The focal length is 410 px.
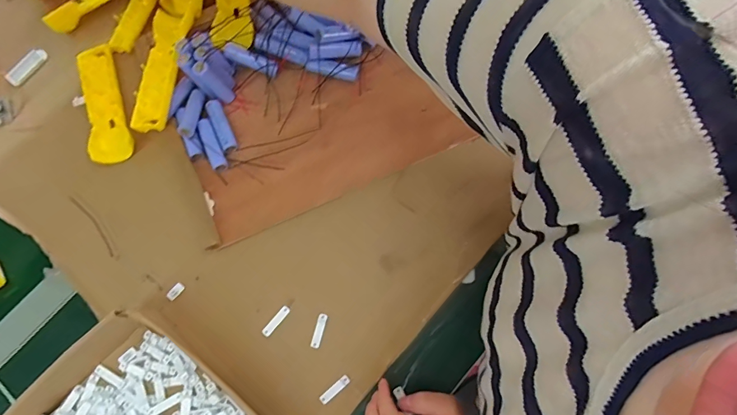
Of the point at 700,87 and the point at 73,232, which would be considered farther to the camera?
the point at 73,232

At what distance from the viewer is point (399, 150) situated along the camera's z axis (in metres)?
0.485

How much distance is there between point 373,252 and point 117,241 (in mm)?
309

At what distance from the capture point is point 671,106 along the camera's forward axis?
16.6 cm

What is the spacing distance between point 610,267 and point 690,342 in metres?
0.050

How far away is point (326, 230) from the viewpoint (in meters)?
0.480

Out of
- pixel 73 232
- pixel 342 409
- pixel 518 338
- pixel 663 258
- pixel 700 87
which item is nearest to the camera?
pixel 700 87

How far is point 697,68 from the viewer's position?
0.160 metres

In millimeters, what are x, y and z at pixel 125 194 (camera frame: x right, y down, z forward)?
(-300, -16, 505)

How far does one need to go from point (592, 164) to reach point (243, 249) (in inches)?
15.25

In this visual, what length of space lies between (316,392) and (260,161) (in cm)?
27.3

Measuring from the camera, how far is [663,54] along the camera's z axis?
16.5cm

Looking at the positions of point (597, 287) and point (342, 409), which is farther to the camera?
point (342, 409)

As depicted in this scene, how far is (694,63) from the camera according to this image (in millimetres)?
161

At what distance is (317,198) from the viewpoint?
0.485 metres

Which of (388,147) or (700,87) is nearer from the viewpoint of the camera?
(700,87)

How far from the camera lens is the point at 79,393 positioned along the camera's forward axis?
44.3 cm

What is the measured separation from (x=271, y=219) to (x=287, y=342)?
14.1 cm

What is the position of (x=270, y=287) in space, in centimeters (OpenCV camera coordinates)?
(-11.3, 9.2, 47.2)

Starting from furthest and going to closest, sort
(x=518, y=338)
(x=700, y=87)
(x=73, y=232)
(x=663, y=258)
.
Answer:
(x=73, y=232), (x=518, y=338), (x=663, y=258), (x=700, y=87)

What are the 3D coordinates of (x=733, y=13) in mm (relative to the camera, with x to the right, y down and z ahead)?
(142, -76, 160)

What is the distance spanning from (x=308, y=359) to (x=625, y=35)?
1.353ft

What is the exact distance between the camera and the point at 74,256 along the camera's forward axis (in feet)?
1.610
